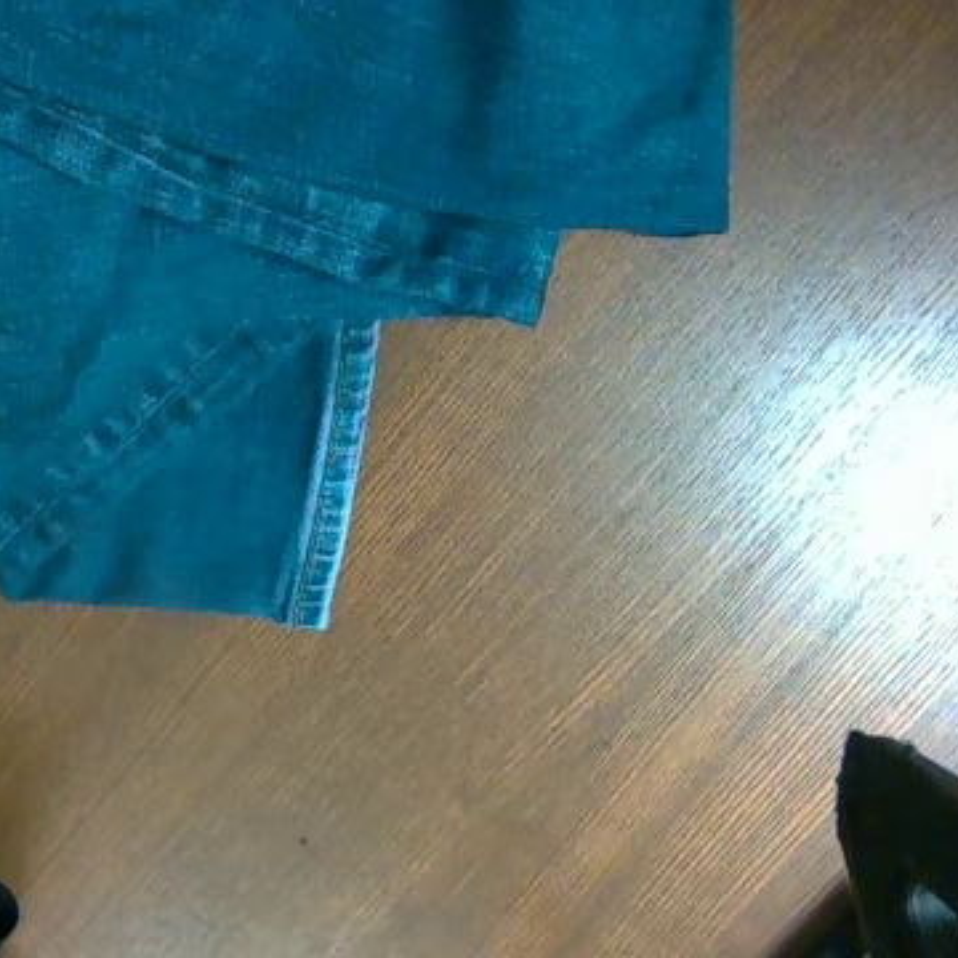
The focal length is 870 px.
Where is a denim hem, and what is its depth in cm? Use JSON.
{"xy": [328, 517], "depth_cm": 28.6}
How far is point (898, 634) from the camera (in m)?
0.303
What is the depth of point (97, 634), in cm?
30.3
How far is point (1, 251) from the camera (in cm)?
21.6
